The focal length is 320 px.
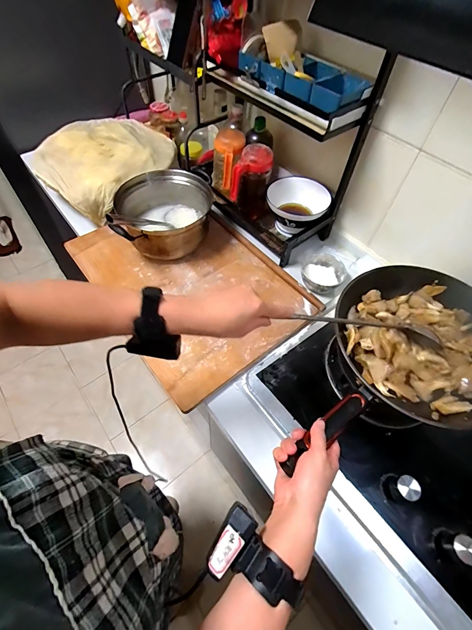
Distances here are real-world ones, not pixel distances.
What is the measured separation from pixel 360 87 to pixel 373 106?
0.051 m

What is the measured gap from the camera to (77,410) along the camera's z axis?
1456mm

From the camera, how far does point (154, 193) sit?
87.9cm

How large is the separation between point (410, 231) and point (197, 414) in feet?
3.716

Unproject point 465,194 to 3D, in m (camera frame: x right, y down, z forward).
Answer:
(0.501, -0.264, 0.687)

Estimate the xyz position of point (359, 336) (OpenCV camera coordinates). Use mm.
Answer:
(244, 42, 631)

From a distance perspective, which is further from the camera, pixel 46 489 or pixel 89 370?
pixel 89 370

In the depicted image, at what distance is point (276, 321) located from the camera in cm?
76.0

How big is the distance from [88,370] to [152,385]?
0.443 m

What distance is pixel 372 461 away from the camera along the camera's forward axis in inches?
23.93

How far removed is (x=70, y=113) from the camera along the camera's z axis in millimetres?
1493

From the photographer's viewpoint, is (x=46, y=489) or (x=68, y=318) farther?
(x=68, y=318)

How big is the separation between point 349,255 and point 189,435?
1.032m

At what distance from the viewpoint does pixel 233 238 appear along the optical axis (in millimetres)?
911

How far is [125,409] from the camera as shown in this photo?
57.56 inches

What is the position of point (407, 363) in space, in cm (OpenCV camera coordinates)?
(32.9, 9.2, 61.5)

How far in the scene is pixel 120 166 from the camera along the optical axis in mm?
861

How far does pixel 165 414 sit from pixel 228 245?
36.75 inches

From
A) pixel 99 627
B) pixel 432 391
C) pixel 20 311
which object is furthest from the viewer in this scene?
pixel 432 391

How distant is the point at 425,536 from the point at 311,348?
15.13 inches

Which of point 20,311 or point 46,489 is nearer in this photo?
point 46,489

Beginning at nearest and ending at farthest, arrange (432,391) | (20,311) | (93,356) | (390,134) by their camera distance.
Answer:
(20,311), (432,391), (390,134), (93,356)

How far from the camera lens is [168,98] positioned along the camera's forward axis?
1.129 metres
